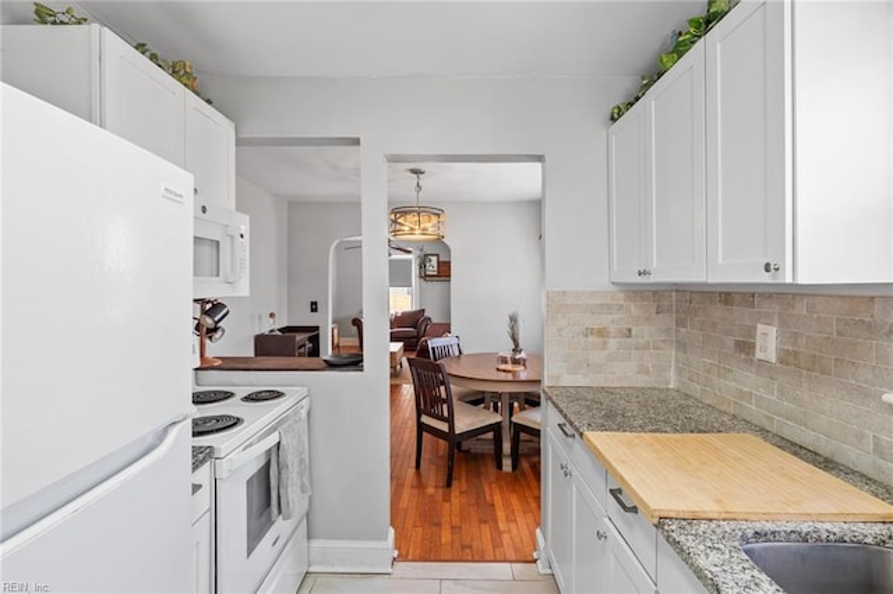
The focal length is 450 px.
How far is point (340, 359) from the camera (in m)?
2.340
